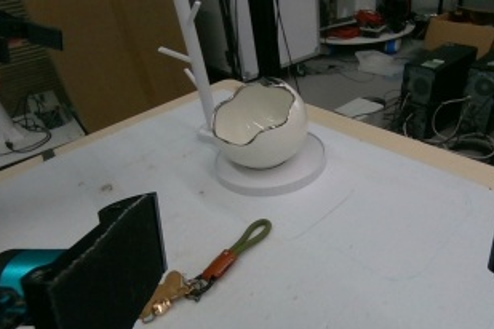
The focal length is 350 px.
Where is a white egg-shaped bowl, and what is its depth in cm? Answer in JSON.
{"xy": [264, 141], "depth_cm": 43.7}
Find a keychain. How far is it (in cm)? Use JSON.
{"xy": [178, 288], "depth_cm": 34.5}
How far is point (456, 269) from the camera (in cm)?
34.5
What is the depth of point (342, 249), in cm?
37.9
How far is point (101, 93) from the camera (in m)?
1.909
